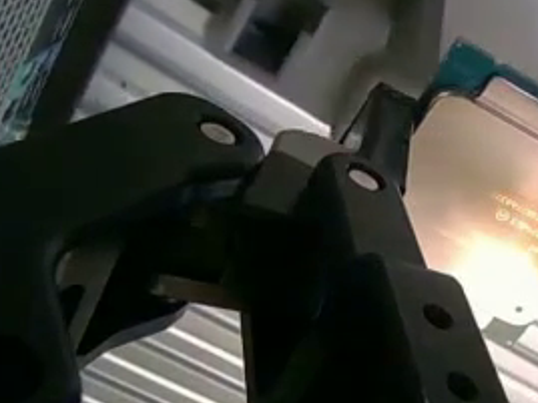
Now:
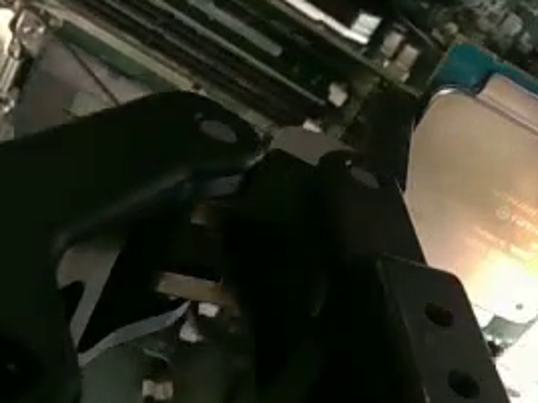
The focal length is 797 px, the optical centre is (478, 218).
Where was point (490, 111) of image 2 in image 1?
moved
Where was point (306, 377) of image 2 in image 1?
on the gripper
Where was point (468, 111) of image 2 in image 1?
moved
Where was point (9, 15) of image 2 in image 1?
out of view
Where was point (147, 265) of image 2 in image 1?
on the gripper
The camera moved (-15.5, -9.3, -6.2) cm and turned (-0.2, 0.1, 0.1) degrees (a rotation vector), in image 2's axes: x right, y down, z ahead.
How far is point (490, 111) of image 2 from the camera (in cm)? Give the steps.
Same point in image 1: it moved, so can't triangulate
Depth by eye ≈ 13.4 cm
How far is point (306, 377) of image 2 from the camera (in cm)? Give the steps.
Same point in image 1: it moves with the camera, so can't triangulate
Depth by eye ≈ 9.1 cm
